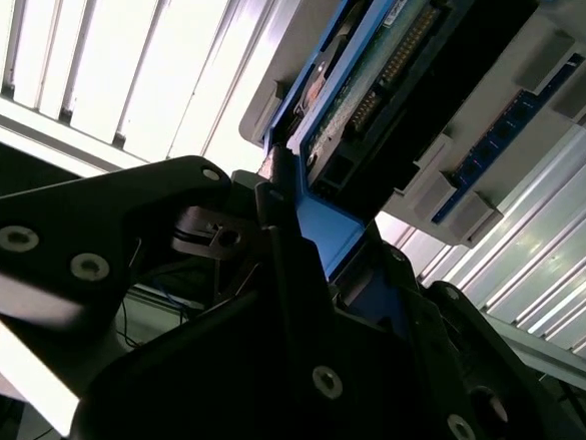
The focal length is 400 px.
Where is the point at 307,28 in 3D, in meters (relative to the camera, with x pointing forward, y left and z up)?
(0.246, -0.009, 0.119)

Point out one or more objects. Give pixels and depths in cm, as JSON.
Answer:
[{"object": "disk", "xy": [367, 70], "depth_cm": 12.5}]

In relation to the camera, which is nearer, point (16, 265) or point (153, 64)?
point (16, 265)

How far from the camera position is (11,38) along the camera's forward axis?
25.2 cm

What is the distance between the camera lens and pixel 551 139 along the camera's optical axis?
285mm

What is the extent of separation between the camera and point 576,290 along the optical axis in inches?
14.57

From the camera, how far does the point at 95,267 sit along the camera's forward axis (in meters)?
0.068

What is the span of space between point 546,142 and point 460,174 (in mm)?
66

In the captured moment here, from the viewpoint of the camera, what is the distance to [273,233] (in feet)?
0.304

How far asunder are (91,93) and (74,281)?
0.252 m

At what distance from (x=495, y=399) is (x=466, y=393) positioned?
0.024 metres

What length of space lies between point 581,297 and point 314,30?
34.6 cm

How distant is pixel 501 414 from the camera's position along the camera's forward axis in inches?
3.58

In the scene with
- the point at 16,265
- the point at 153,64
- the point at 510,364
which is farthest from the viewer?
the point at 153,64

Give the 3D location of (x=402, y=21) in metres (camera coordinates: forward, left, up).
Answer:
(0.115, -0.032, 0.058)

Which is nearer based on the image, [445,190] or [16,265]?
[16,265]

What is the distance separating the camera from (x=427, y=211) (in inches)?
11.64

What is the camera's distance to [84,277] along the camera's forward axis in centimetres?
6.5
